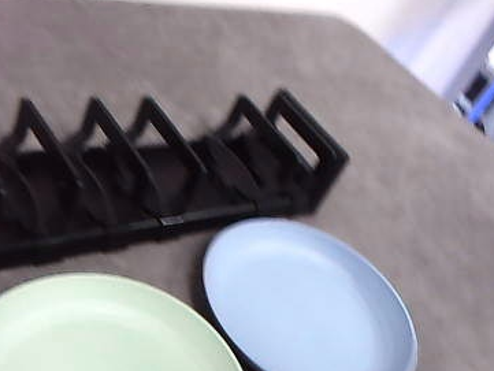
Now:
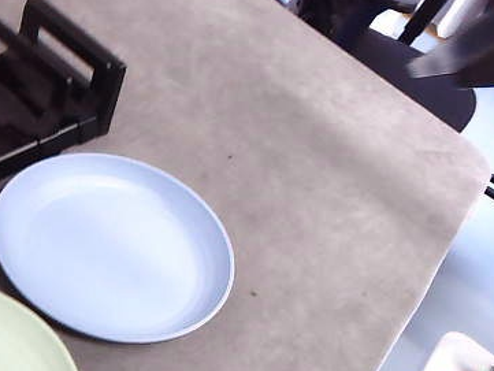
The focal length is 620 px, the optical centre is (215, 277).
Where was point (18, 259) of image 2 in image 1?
[220, 294]
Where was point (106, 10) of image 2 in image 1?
[332, 118]
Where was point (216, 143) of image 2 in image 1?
[413, 246]
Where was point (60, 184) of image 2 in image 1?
[266, 244]
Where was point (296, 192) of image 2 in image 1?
[487, 310]
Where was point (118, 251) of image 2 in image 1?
[305, 314]
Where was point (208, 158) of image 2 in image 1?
[403, 257]
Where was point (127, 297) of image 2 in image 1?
[306, 356]
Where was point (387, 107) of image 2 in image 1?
out of view
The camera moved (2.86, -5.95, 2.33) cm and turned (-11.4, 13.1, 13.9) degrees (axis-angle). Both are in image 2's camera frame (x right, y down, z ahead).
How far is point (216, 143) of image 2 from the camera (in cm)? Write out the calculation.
Match in image 1: (413, 246)
Lens distortion: small
Corrected for the turn = (413, 246) rotated by (11.4, -13.1, -13.9) degrees = (242, 94)
Parallax in y = 94 − 143 = -49 px
Pixels from centre = 94 − 277 = -183 px
Depth = (focal length × move down − pixels from centre × move ahead) / parallax = (620 × (-5.95) − (-183) × 2.33) / (-49) = (-3689 − (-426.39)) / (-49) = -3262.61 / (-49) = 66.6 cm
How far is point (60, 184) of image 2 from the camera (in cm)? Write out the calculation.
Match in image 1: (266, 244)
Lens distortion: small
Corrected for the turn = (266, 244) rotated by (11.4, -13.1, -13.9) degrees = (98, 123)
Parallax in y = 123 − 184 = -61 px
Pixels from centre = 123 − 277 = -154 px
Depth = (focal length × move down − pixels from centre × move ahead) / parallax = (620 × (-5.95) − (-154) × 2.33) / (-61) = (-3689 − (-358.82)) / (-61) = -3330.18 / (-61) = 54.6 cm
